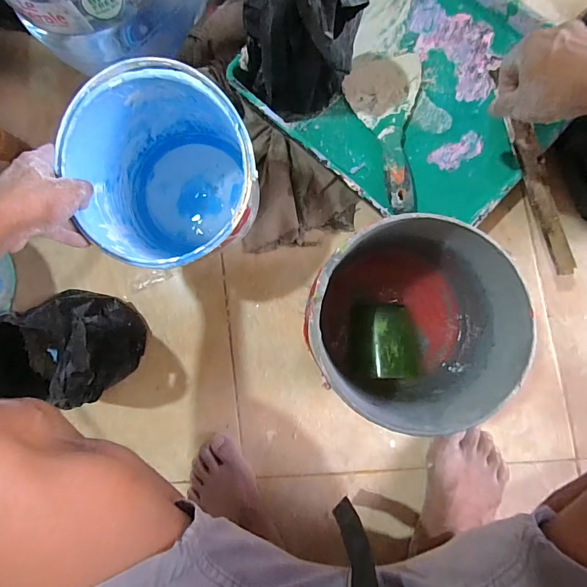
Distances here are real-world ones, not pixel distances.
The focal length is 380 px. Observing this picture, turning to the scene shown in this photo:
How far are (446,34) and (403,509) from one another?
587 mm

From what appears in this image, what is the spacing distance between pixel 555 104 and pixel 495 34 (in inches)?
9.89

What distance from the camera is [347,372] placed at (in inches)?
18.80

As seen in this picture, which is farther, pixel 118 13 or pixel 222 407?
pixel 222 407

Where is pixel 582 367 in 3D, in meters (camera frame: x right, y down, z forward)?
(0.345, 0.087, 0.492)

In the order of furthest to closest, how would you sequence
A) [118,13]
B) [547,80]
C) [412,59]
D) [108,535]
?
[412,59] > [118,13] > [547,80] > [108,535]

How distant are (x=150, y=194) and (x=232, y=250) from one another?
0.135 meters

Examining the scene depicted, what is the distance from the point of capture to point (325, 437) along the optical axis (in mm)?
512

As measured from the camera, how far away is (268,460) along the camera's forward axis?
1.698ft

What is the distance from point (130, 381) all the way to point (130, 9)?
18.38 inches

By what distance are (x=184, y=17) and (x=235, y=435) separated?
552mm

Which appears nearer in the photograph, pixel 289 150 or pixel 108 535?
pixel 108 535

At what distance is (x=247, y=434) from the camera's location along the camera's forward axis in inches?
20.50

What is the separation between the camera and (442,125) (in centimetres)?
48.0

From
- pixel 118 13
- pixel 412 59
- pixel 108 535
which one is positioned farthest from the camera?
pixel 412 59

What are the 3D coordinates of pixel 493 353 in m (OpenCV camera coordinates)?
(0.185, 0.055, 0.375)

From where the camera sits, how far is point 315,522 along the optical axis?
51.6 cm

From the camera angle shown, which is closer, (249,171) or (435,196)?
(249,171)

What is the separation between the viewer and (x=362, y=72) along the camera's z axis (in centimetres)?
48.1

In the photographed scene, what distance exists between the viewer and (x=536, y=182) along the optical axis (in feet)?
1.418

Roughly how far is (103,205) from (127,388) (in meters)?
0.262

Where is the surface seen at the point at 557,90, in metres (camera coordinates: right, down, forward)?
(0.189, -0.147, 0.279)

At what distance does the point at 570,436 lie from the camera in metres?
0.488
